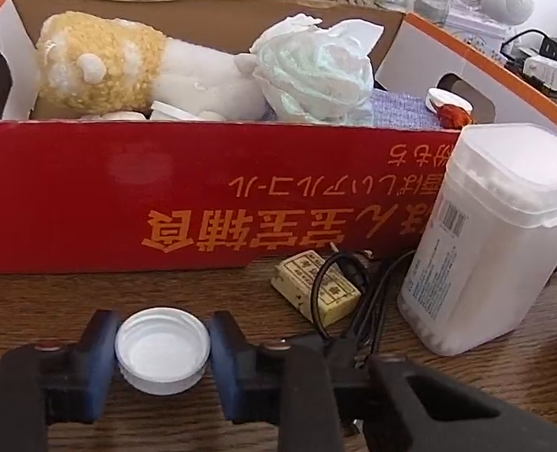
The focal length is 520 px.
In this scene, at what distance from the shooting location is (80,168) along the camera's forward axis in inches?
6.58

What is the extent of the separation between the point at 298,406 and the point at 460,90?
32.9 cm

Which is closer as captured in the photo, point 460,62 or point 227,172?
point 227,172

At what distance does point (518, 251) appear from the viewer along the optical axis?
6.77 inches

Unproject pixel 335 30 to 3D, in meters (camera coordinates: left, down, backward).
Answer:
(-0.037, -0.112, -0.288)

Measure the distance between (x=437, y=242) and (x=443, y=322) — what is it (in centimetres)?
3.2

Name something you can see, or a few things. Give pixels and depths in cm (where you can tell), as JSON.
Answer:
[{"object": "red cardboard box", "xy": [99, 202], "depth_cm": 17.9}, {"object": "cotton-swab tub", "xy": [498, 238], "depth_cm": 16.9}, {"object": "small yellow packet", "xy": [314, 280], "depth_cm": 20.5}, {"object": "white bottle cap", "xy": [163, 348], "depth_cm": 13.4}, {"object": "yellow-and-white plush toy", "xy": [99, 66], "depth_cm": 23.5}, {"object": "black cable", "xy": [372, 293]}]

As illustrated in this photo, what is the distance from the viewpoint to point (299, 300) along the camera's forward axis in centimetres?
20.7

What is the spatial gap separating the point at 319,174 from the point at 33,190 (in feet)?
0.348

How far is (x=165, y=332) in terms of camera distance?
0.137m

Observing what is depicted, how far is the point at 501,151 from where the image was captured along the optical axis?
172 mm

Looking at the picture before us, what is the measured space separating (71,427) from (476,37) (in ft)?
1.897

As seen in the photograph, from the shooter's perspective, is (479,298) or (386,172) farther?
(386,172)

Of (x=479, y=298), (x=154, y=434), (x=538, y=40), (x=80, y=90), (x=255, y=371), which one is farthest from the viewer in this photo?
(x=538, y=40)

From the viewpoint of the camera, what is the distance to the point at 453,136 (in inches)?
8.24

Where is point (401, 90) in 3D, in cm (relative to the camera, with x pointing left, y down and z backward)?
(-10.5, -10.9, -41.6)

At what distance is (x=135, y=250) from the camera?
0.199m

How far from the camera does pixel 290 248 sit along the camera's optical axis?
22.3cm
